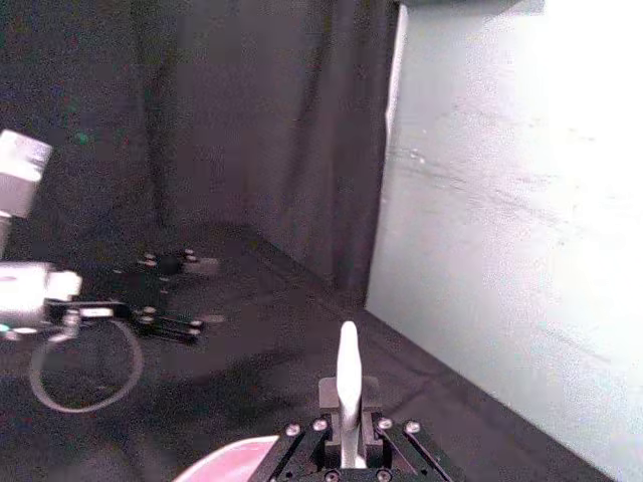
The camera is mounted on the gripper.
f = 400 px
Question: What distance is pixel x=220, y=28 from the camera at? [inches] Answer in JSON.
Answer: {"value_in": 28.7}

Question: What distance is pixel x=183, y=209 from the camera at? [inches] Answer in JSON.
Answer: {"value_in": 33.7}

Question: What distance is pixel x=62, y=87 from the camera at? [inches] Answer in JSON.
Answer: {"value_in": 25.6}

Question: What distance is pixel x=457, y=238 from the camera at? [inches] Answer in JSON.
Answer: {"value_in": 31.6}

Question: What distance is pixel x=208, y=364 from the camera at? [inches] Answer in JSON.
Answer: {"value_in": 18.2}

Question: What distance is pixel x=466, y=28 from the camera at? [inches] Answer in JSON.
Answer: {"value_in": 28.0}

